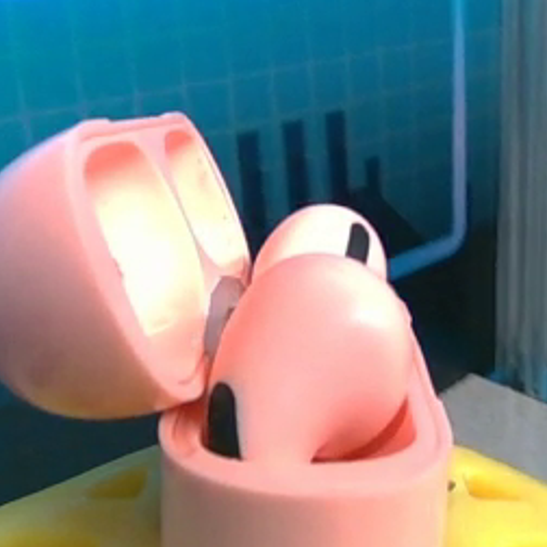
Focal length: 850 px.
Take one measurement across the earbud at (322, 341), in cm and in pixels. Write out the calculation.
Physical size: about 1.5 cm
Edges: (228, 317), (410, 365)
Apparent size = sqrt((410 - 228)^2 + (365 - 317)^2) = 188 px
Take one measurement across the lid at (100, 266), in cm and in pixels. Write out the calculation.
Physical size: about 2.1 cm
Edges: (60, 136), (147, 414)
Apparent size = sqrt((147 - 60)^2 + (414 - 136)^2) = 291 px
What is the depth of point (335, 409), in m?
0.06
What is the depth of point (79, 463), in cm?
55.5
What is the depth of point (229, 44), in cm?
58.1
